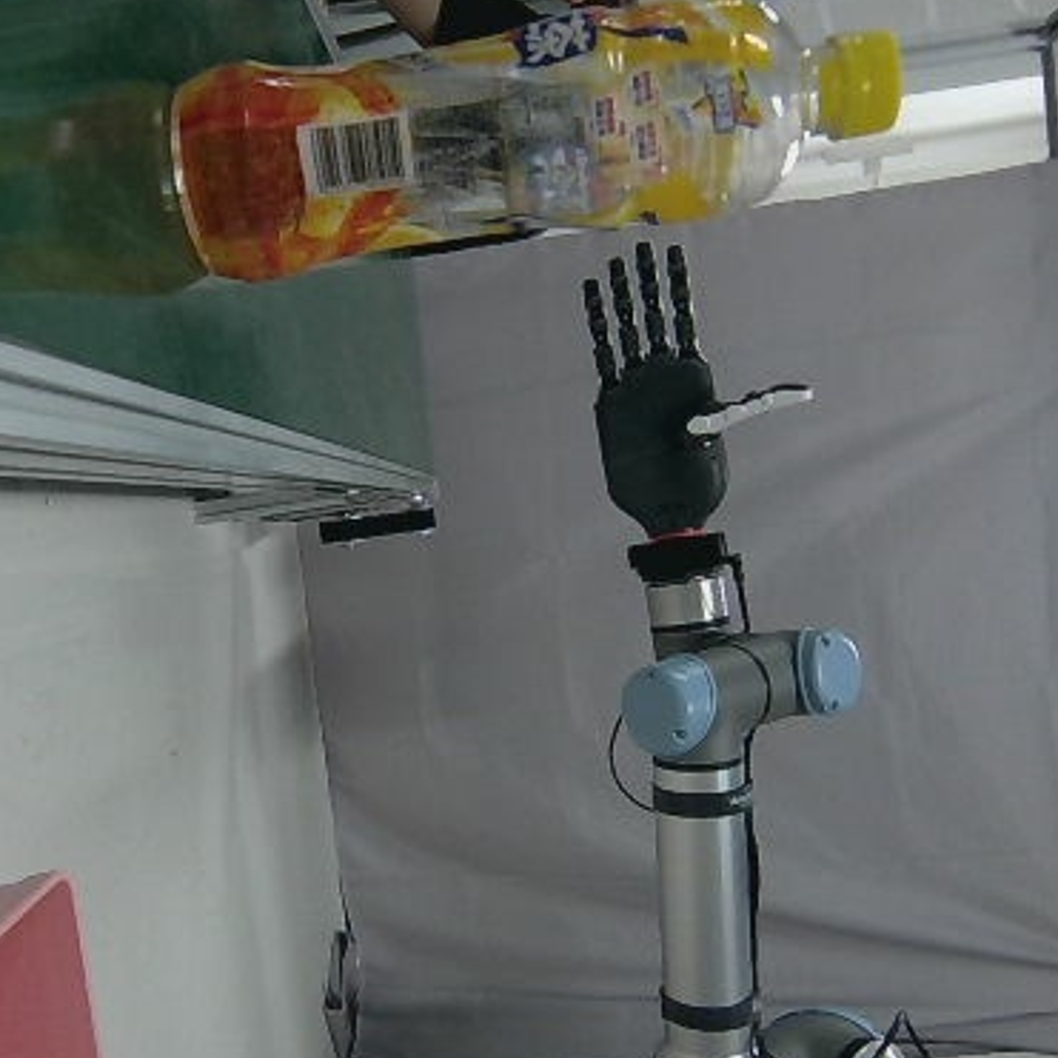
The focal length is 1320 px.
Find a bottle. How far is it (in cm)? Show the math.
Location: (503, 149)
Edge pixels: (522, 30), (551, 228)
Size in pixels = sqrt((551 - 522)^2 + (228 - 30)^2) = 200 px
Actual size: about 6.2 cm
Depth = focal length * actual size / size in pixels = 1320 * 6.2 / 200 = 40.9 cm
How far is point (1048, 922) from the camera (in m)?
1.531
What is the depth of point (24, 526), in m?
0.773
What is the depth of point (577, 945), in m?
1.603
